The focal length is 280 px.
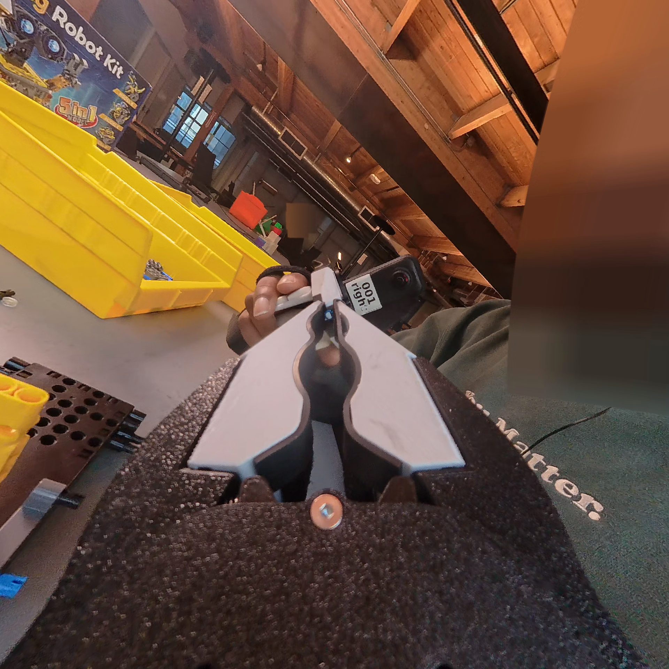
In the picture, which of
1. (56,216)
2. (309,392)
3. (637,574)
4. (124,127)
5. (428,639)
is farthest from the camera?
(124,127)

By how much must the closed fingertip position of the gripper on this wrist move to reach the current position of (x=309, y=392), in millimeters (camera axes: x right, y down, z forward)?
(-35, 95, 240)

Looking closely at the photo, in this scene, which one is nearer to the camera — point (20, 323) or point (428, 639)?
point (428, 639)

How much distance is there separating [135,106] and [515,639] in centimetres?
75.3

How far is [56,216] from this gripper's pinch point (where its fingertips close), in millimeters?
268

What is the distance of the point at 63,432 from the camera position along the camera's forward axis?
0.14 meters

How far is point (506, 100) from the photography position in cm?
277.5

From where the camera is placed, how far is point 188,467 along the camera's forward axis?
64mm

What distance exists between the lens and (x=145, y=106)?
4.42 metres

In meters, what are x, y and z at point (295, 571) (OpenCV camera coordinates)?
(-0.006, 0.038, 0.045)

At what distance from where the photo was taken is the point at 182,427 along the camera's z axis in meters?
0.07

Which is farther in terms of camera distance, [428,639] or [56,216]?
[56,216]

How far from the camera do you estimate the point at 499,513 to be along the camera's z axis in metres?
0.06

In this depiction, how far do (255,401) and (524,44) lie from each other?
3944mm

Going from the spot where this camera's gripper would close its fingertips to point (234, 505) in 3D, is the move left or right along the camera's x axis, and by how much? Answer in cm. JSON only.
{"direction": "left", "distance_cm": 1.9}

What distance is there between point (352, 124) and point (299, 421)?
15.499 ft

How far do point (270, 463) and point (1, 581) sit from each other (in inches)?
4.01

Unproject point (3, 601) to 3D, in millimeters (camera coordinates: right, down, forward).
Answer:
(-122, 98, 103)

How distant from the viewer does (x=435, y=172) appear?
3914 millimetres

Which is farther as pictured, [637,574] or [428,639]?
[637,574]

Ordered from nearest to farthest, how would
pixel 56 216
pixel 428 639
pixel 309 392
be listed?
pixel 428 639, pixel 56 216, pixel 309 392

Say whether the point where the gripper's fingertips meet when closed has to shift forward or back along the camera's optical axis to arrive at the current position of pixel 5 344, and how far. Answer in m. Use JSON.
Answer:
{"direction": "forward", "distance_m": 0.030}

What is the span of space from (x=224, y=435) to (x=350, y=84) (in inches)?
185.06

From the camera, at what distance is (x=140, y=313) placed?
0.31 metres

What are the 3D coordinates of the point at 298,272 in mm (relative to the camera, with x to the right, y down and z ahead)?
(-29, -50, 228)

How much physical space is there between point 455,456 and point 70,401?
196 mm

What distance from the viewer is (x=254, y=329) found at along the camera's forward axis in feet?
0.80
